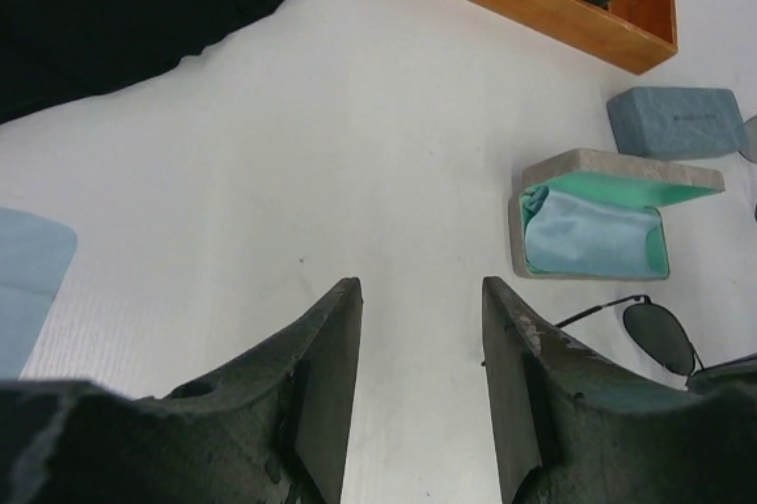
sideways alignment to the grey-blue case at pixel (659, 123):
right 217 millimetres
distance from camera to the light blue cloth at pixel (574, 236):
420 millimetres
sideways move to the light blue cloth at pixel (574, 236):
right 125 millimetres
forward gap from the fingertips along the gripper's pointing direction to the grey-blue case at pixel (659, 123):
282 millimetres
